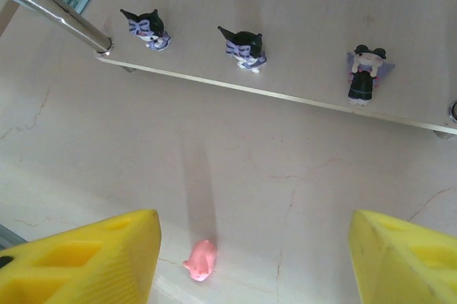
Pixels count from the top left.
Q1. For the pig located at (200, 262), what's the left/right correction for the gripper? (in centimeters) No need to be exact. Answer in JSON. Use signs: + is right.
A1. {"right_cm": -6}

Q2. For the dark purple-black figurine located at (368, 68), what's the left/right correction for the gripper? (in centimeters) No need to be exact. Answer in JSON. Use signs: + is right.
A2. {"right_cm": 11}

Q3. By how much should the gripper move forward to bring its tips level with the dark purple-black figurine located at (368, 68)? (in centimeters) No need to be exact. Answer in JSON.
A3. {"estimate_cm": 22}

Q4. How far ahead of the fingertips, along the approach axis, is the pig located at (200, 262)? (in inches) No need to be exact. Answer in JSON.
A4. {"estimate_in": 7}

